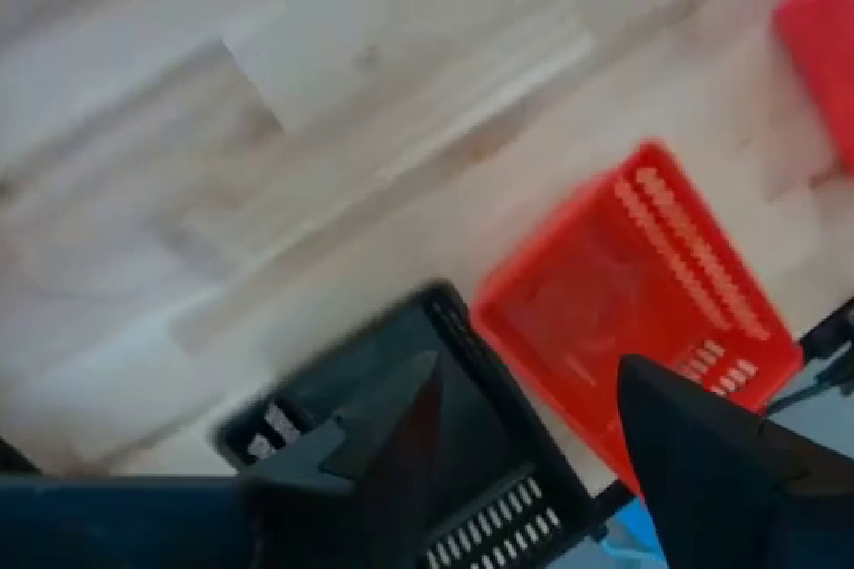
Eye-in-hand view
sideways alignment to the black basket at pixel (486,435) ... Left by 1.4 cm
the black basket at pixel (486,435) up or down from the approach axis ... Down
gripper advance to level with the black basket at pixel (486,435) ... 13.6 cm
